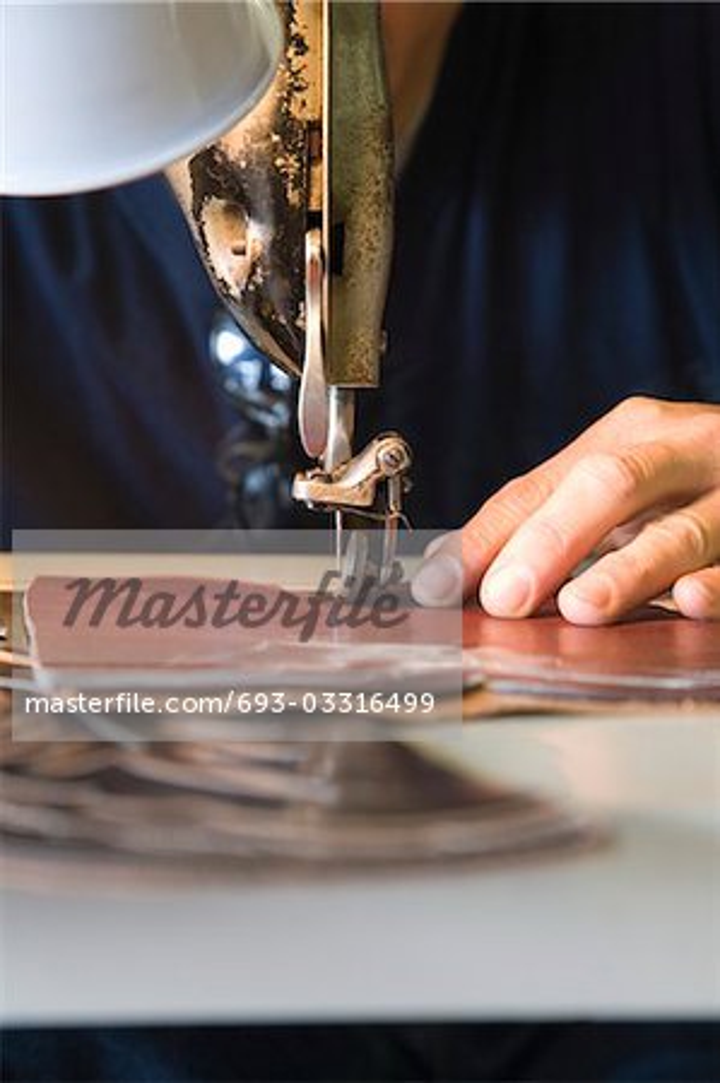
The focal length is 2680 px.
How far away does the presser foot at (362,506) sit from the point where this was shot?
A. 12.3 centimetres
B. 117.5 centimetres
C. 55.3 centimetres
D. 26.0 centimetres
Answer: C
